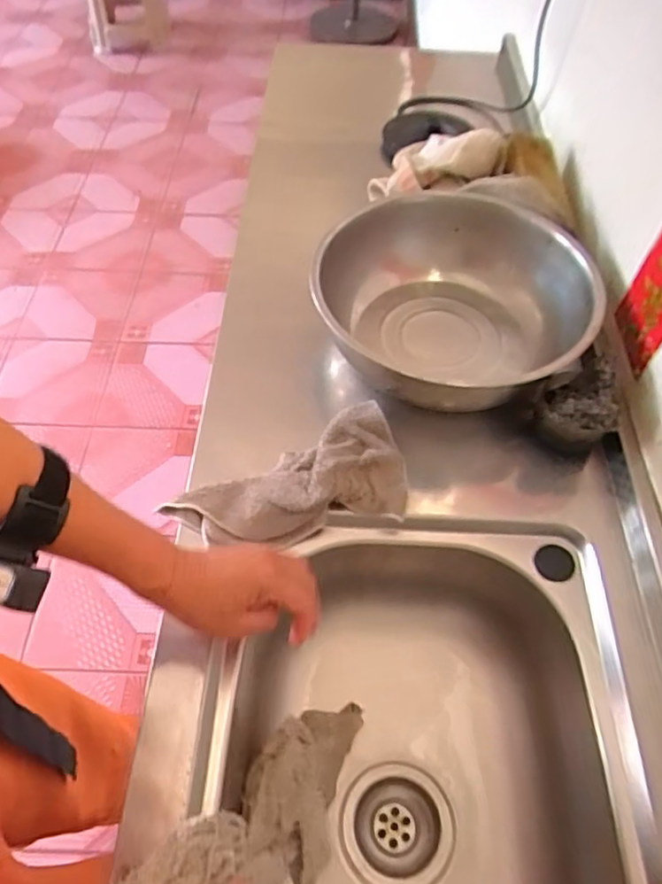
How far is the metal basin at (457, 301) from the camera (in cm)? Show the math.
Edge pixels: (312, 301), (606, 301)
Real size ≈ 33.6 cm
Apparent size = 606 − 312 = 294 px
Focal length ≈ 610 px
Depth = focal length × real size ÷ apparent size = 610 × 33.6 ÷ 294 = 69.7 cm
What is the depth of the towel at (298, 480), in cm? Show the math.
Edge pixels: (163, 515), (377, 404)
Real size ≈ 24.2 cm
Apparent size = √((377 − 163)² + (515 − 404)²) = 241 px
Depth = focal length × real size ÷ apparent size = 610 × 24.2 ÷ 241 = 61.3 cm
